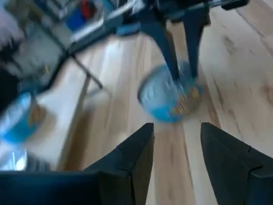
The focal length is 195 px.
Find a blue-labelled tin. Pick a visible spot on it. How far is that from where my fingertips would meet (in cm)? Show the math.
Where the fingertips would meet: pixel (180, 132), depth: about 11.0 cm
Blue-labelled tin: pixel (170, 98), depth: about 23.8 cm
Forward = object depth - fingertip depth = 23.8 - 11.0 = 12.8 cm
Right of the fingertips: about 0.0 cm
Down from the fingertips: about -2.0 cm
Distance = sqrt(forward^2 + right^2 + down^2) = sqrt(12.8^2 + 0.0^2 + (-2.0)^2) = 13.0 cm
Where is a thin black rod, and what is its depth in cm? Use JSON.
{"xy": [95, 79], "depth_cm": 39.1}
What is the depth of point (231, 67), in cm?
26.8
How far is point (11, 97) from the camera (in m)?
2.98
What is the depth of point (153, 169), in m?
0.23
